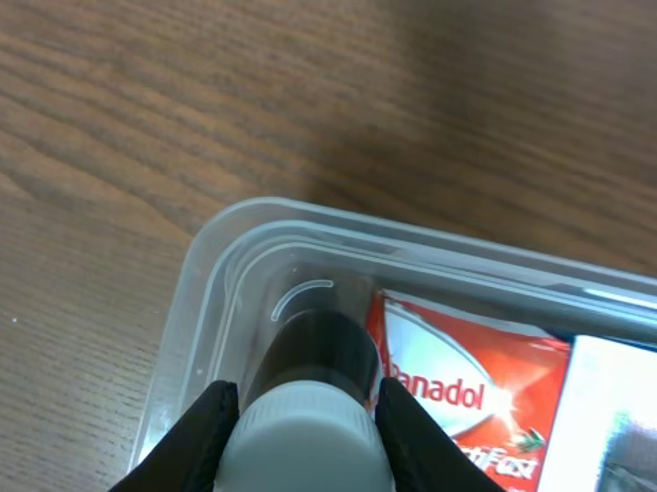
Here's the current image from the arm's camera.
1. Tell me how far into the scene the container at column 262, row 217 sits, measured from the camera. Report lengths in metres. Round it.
0.20 m
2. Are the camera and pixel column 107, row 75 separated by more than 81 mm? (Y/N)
Y
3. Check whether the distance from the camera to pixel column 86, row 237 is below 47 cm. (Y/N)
Y
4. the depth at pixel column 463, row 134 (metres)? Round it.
0.21 m
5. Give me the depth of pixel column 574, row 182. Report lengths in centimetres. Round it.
21 cm
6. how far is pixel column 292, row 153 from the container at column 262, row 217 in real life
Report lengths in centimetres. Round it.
3 cm
